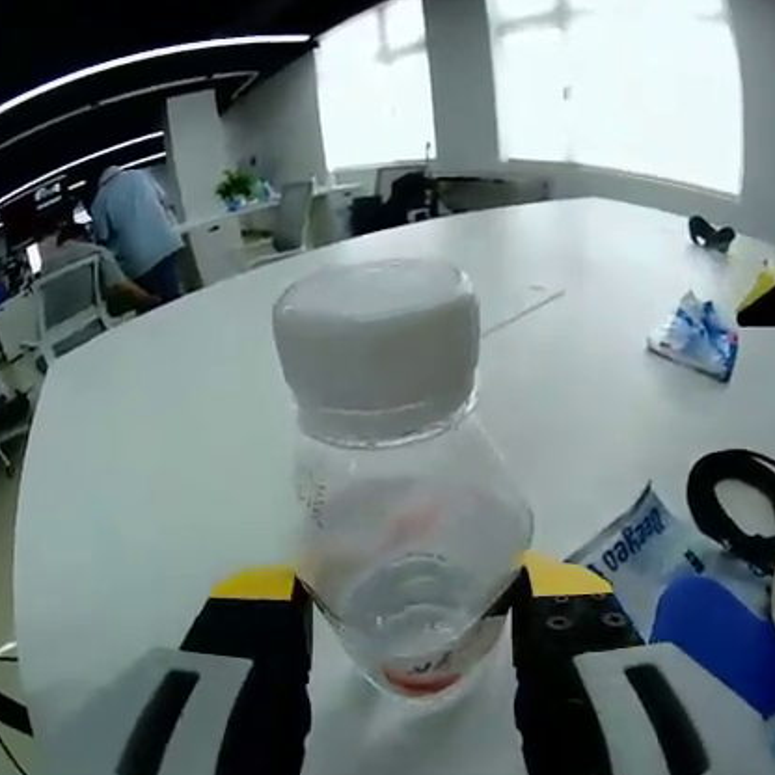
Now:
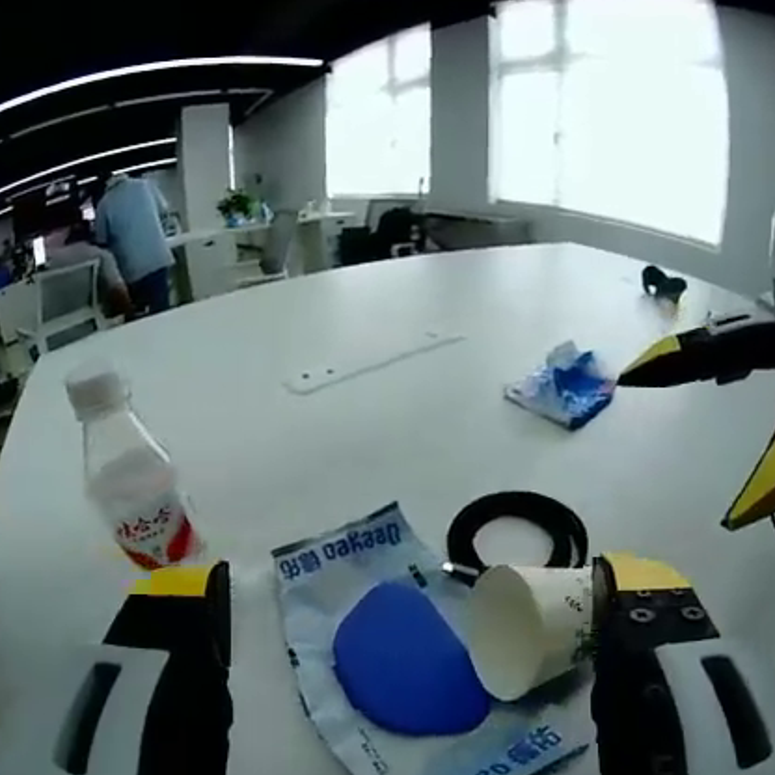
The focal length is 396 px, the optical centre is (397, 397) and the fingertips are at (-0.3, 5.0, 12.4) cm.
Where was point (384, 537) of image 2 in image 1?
[651, 527]
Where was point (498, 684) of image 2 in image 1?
out of view
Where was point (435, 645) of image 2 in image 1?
[742, 631]
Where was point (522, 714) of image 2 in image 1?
out of view
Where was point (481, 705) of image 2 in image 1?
out of view
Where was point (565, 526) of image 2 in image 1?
out of view
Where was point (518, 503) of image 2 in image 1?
[726, 465]
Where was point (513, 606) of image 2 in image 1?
out of view
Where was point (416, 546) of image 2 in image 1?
[681, 529]
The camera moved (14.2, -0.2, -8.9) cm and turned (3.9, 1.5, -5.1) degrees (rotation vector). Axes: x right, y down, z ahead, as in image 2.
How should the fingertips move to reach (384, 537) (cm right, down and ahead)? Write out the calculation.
Match in image 1: (651, 527)
Lens distortion: too large to triangulate
Estimated depth ≈ 27.0 cm
Right of the camera ≈ -0.9 cm
Down from the camera ≈ 10.0 cm
From the fingertips = (right, down, depth) − fingertips = (-0.9, 10.0, 27.0) − (-0.3, 5.0, 12.4) = (-0.6, 5.0, 14.6) cm
Between the fingers? no
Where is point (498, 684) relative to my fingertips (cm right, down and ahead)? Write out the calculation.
Match in image 1: out of view, so can't triangulate
Estimated depth ≈ 16.0 cm
Right of the camera ≈ 5.2 cm
Down from the camera ≈ 14.9 cm
From the fingertips = (right, down, depth) − fingertips = (5.2, 14.9, 16.0) − (-0.3, 5.0, 12.4) = (5.5, 9.9, 3.6) cm
Between the fingers? no
